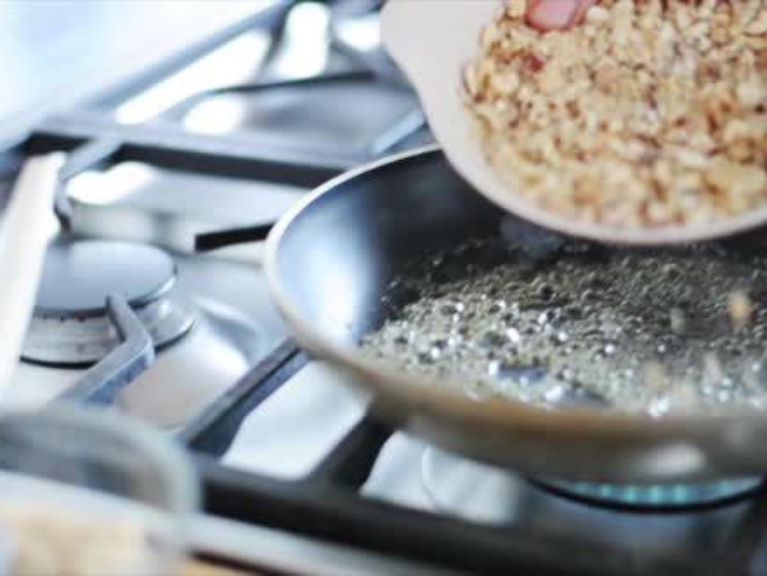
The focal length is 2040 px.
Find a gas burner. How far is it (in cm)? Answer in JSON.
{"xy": [509, 488], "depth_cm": 78.0}
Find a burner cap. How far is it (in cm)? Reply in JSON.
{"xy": [89, 294], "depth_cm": 90.4}
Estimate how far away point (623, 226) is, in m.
0.790
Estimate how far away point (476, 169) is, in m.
0.819
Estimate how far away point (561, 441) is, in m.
0.671
